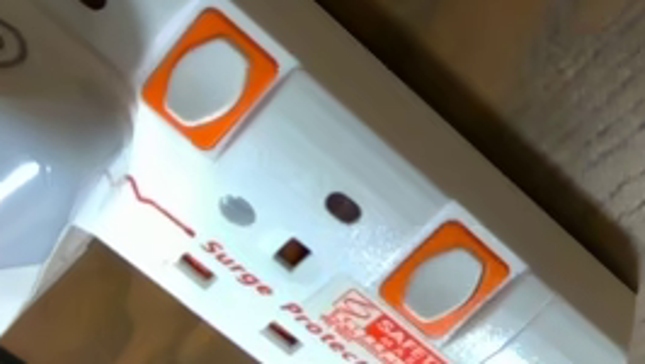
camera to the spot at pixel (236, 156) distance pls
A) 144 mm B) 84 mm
A)
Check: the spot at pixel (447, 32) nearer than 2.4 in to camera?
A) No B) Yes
A)
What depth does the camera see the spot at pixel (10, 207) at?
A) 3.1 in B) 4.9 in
B)
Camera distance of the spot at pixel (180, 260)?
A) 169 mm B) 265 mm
A)
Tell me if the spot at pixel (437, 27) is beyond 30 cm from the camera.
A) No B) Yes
A)
